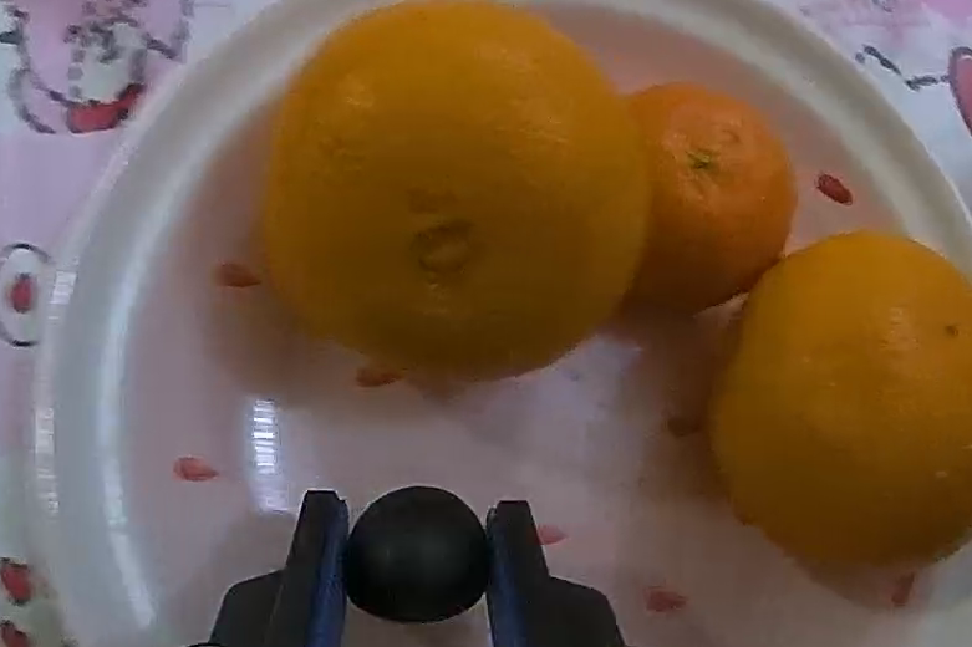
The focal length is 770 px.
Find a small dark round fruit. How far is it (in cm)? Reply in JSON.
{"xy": [417, 554], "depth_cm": 10.9}
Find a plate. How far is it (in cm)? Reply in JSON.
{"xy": [189, 413], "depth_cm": 12.9}
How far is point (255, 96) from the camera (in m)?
0.13
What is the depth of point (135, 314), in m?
0.12
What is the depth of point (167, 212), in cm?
12.6
